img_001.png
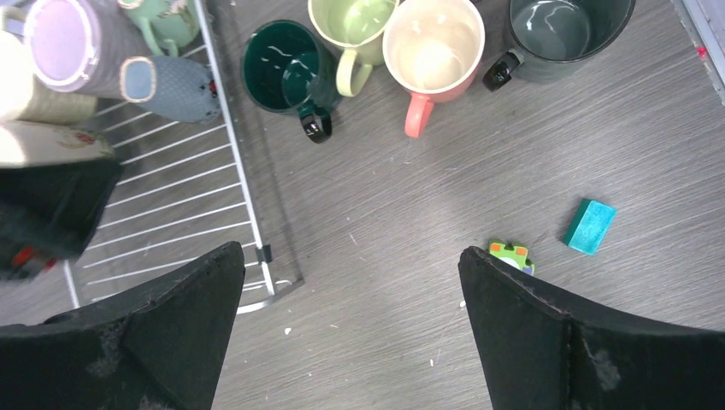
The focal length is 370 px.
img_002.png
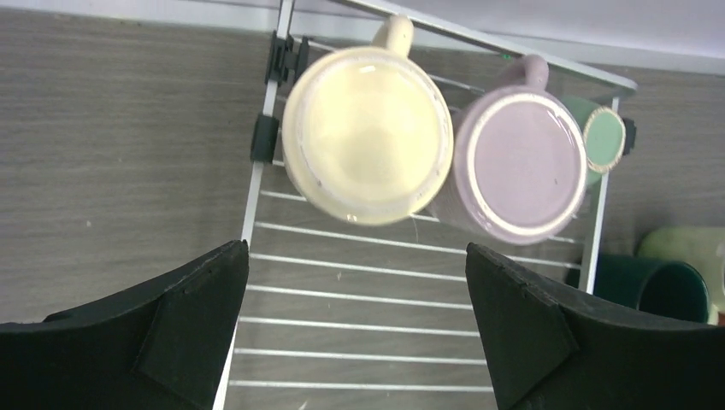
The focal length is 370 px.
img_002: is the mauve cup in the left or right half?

right

